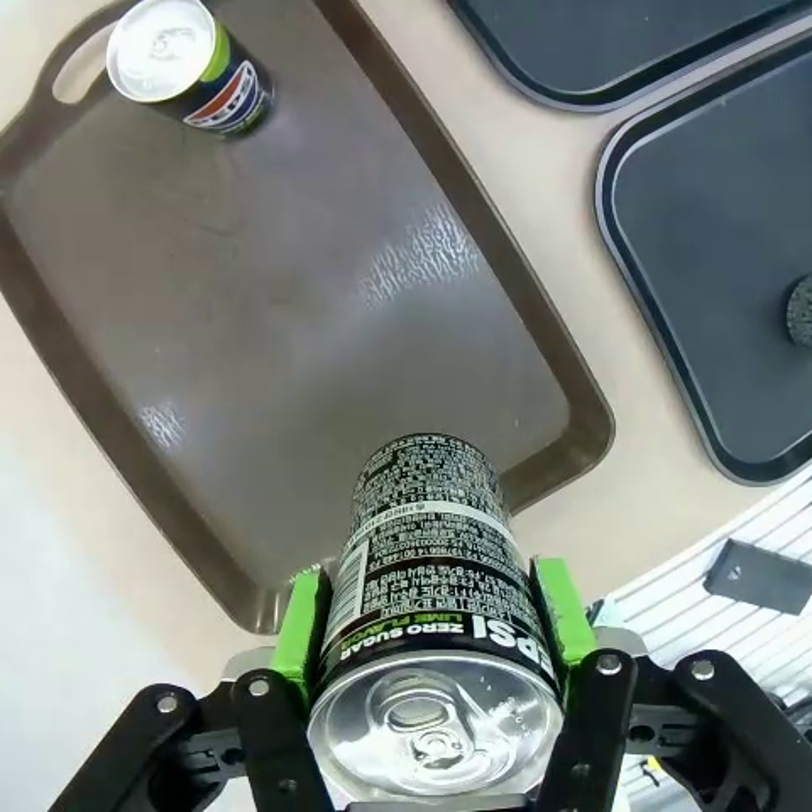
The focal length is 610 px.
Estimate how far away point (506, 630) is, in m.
0.107
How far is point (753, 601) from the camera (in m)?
0.574
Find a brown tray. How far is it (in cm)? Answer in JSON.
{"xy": [308, 291], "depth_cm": 35.7}
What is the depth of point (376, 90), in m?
0.321
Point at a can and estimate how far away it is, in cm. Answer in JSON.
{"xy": [435, 697], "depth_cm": 9.8}
